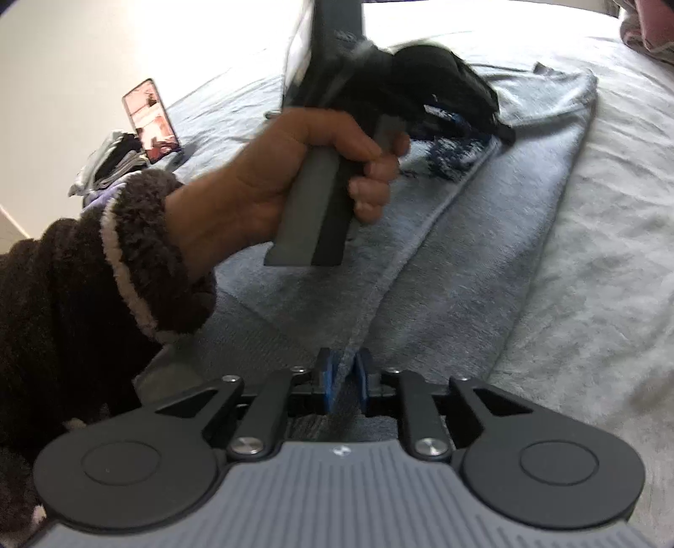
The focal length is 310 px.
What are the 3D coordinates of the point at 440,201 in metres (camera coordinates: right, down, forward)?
(0.074, -0.060, 0.216)

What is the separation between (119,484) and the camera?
39 mm

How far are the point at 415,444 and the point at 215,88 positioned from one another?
45.59 inches

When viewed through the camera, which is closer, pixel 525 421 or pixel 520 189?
pixel 525 421

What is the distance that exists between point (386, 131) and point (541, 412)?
0.161 metres

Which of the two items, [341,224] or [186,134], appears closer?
[341,224]

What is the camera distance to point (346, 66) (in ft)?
0.412

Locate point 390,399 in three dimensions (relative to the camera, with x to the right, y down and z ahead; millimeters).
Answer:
(16, 37, 93)

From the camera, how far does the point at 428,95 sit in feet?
0.472

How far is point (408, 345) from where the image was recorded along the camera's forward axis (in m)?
0.151

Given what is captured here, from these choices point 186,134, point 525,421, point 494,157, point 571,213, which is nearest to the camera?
point 525,421

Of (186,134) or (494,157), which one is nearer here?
(494,157)

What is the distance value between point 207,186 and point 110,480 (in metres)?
0.149

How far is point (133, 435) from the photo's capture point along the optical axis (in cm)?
5.5

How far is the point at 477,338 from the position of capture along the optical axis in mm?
150

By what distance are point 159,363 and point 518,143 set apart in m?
0.364

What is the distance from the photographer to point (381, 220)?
22.4cm

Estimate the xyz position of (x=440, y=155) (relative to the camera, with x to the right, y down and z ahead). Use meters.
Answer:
(0.085, -0.107, 0.238)

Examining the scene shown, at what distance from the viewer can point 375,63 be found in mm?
127

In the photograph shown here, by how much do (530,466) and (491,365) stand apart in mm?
101

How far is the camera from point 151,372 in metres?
0.217

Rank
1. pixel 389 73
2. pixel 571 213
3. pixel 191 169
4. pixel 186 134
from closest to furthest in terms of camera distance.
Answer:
pixel 389 73, pixel 571 213, pixel 191 169, pixel 186 134

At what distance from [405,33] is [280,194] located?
0.776m
